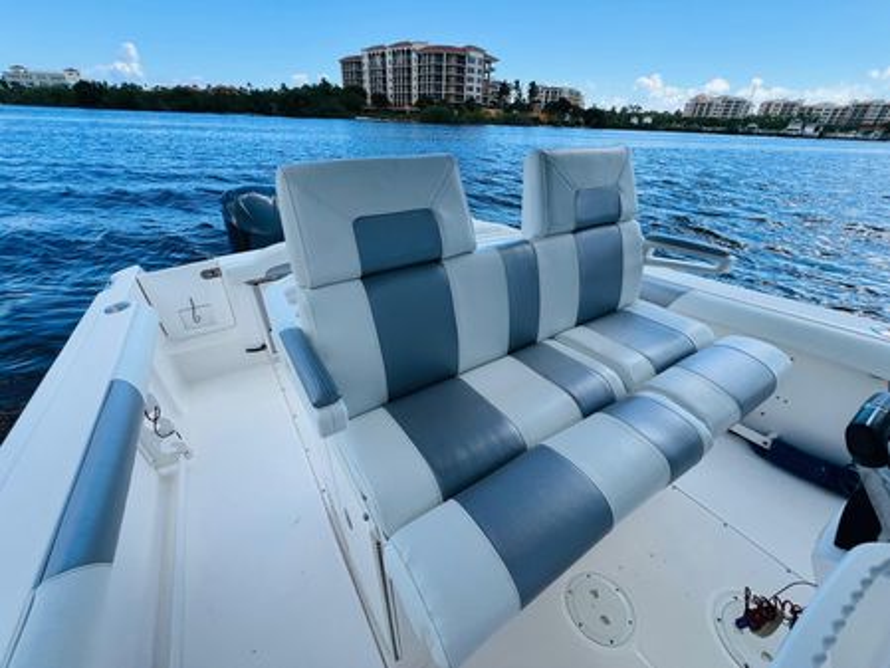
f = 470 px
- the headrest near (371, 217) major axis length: 2 ft.
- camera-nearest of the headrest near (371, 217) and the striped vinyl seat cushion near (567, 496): The striped vinyl seat cushion.
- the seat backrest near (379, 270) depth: 5 ft.
